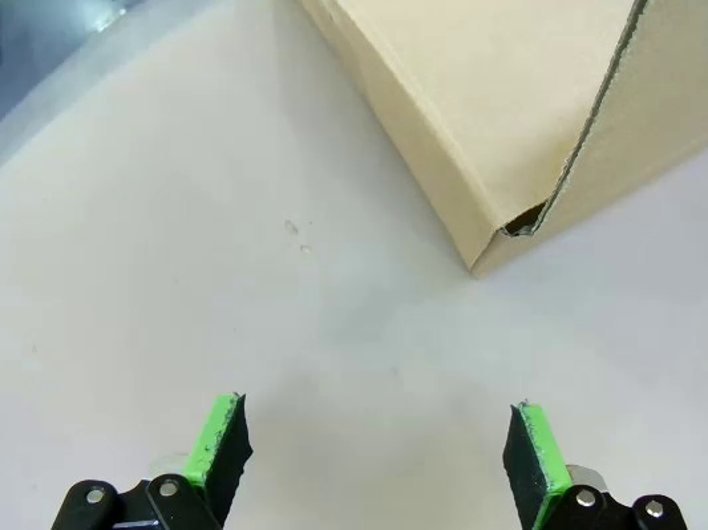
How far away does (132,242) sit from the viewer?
27.0 centimetres

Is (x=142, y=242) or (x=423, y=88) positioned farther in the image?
(x=142, y=242)

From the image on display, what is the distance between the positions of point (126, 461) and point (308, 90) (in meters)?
0.245

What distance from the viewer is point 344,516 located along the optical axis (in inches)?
9.04

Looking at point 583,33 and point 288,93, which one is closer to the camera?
point 583,33

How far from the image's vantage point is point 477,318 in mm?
238

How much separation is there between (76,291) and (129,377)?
0.223 ft

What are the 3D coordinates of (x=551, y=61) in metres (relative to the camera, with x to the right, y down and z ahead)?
(0.067, -0.069, 0.144)

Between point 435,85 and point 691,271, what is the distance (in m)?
0.190

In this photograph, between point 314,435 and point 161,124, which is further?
point 161,124

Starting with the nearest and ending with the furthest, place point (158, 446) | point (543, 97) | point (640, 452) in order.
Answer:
point (543, 97), point (640, 452), point (158, 446)

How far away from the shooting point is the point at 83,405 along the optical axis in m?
0.258

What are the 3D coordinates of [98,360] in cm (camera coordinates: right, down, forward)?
(-15.5, 5.7, 26.1)

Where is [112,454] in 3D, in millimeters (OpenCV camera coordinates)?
(-146, 114, 251)

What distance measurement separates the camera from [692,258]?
0.226 meters

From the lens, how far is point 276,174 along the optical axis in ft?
0.867

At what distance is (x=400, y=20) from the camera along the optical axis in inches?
6.05

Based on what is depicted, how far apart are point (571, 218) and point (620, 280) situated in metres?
0.050

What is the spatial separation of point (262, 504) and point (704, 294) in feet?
0.898

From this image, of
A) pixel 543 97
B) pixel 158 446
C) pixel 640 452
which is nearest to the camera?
pixel 543 97

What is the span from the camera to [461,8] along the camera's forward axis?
14.8 cm

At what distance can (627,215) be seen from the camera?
0.771 ft

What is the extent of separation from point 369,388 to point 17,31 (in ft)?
6.528
